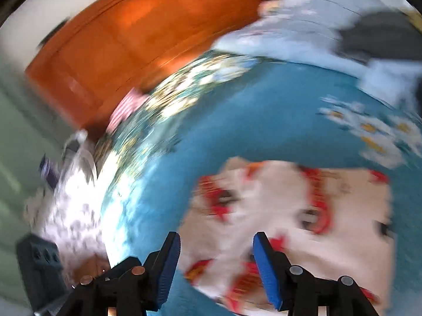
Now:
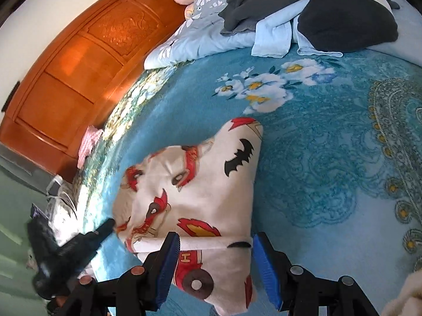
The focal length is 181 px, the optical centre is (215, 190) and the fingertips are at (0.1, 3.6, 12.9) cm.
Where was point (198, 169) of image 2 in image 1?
[336, 215]
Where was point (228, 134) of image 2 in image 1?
[371, 186]
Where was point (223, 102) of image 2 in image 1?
[335, 130]
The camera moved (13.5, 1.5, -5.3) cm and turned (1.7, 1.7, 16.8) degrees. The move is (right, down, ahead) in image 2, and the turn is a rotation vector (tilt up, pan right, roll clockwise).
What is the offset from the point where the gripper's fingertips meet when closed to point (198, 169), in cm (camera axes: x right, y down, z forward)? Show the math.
In image 1: (336, 215)
Lens distortion: too large to triangulate
Estimated depth ≈ 19.8 cm
Right of the camera = (x − centre x) × depth / focal length = (198 − 215) × 19.8 / 181 = -1.9 cm
Down from the camera = (y − centre y) × depth / focal length = (169 − 190) × 19.8 / 181 = -2.3 cm
Offset = (right, down, depth) − fingertips = (-1.9, -2.3, 19.8) − (0.1, 3.6, 12.9) = (-2.0, -5.9, 6.9) cm
Would the fingertips close on that exact spot? no
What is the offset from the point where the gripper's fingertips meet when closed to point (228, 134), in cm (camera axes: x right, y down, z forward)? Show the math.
In image 1: (371, 186)
Lens distortion: too large to triangulate
Estimated depth ≈ 18.4 cm
Right of the camera ≈ 1.4 cm
Down from the camera ≈ -5.9 cm
Offset = (right, down, depth) − fingertips = (1.4, -5.9, 18.4) − (0.1, 3.6, 12.9) = (1.3, -9.5, 5.5) cm
Would the fingertips close on that exact spot? no
